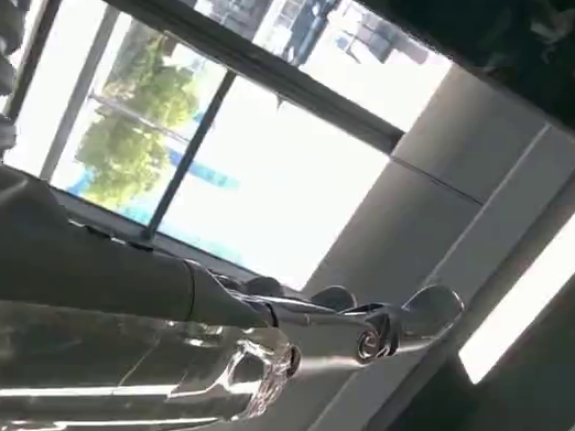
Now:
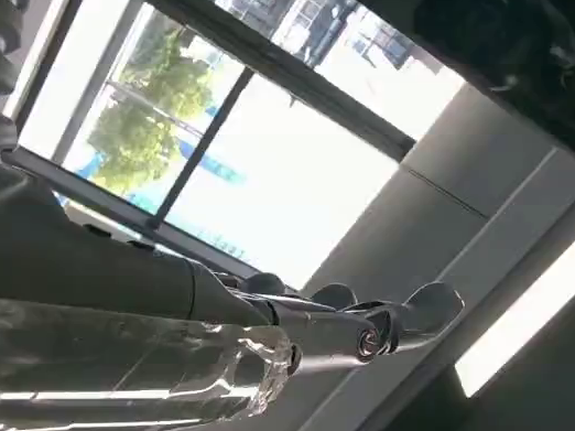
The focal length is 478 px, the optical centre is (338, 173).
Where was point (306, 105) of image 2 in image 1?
[293, 104]
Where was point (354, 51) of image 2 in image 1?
[337, 48]
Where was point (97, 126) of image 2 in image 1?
[84, 141]
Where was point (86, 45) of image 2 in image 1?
[66, 60]
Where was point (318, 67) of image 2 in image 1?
[303, 66]
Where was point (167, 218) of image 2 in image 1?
[161, 229]
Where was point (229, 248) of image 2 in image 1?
[226, 254]
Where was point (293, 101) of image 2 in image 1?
[280, 102]
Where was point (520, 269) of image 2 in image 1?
[518, 253]
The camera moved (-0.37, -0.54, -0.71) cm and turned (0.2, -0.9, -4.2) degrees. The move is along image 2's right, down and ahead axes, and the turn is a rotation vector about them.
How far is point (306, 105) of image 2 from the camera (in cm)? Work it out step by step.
In image 1: (293, 104)
Lens distortion: small
With the camera's turn undone = (293, 104) rotated by (-0.2, 0.9, 4.2) degrees = (306, 103)
Shift in y = 103 - 105 = -2 px, too small to triangulate
Depth ≈ 249.3 cm
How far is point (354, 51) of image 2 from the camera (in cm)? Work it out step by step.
In image 1: (337, 48)
Lens distortion: small
With the camera's turn undone = (337, 48) rotated by (-0.2, 0.9, 4.2) degrees = (354, 50)
Shift in y = 50 - 51 = -1 px, too small to triangulate
Depth ≈ 253.9 cm
